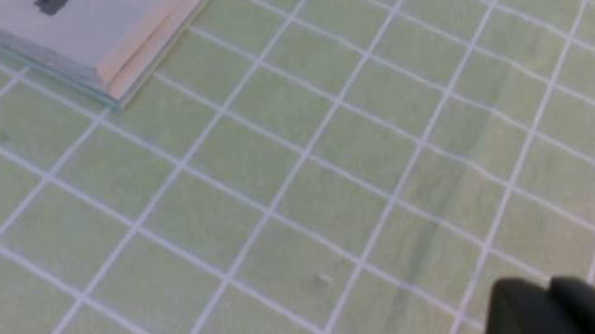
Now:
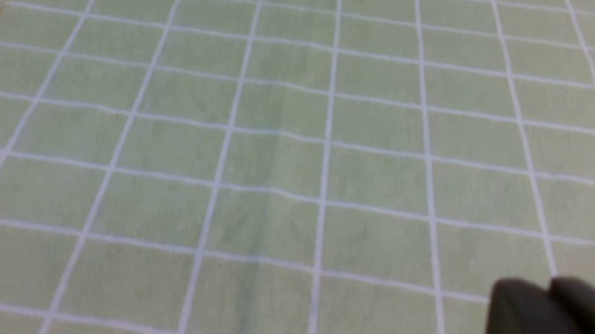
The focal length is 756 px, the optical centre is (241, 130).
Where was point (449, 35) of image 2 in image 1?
out of view
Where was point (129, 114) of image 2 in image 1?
[364, 53]
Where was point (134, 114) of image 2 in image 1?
[368, 54]
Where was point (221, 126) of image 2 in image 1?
[441, 88]
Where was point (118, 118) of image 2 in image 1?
[354, 54]
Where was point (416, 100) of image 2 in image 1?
out of view
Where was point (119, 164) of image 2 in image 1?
[345, 99]
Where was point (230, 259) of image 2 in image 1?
[417, 213]
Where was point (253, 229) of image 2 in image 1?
[442, 193]
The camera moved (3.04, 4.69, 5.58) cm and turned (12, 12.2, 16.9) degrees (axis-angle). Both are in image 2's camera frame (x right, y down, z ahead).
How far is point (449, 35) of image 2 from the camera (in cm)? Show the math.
Match in image 1: out of view, so can't triangulate
Depth ≈ 43.1 cm
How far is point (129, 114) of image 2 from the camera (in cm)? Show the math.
Match in image 1: (364, 53)
Lens distortion: small
Without the rotation = (364, 53) rotated by (-12, -12.2, -16.9) degrees = (199, 202)
Parallax in y = 202 - 114 = 88 px
Pixels from centre = 202 - 130 = 72 px
Depth = (focal length * move down - pixels from centre * move ahead) / parallax = (756 * 4.69 - 72 * 5.58) / 88 = (3545.64 - 401.76) / 88 = 3143.88 / 88 = 35.7 cm
